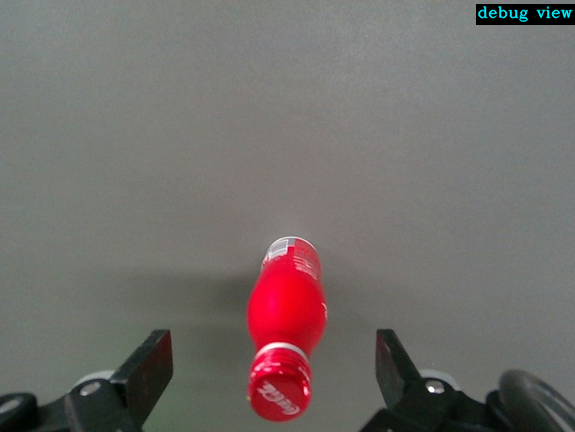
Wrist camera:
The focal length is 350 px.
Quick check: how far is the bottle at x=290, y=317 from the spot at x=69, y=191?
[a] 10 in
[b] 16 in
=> a
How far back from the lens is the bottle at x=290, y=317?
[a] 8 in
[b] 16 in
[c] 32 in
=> a
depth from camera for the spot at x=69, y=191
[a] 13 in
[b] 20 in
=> a
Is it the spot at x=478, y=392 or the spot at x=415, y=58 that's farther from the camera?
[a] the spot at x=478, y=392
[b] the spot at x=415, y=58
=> a
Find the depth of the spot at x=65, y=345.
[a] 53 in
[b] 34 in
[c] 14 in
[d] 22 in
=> c
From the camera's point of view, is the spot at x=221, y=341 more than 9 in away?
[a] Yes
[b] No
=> a
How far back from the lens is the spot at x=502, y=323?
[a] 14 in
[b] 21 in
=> a
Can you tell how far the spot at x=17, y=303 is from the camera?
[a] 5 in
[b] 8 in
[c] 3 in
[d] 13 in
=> d
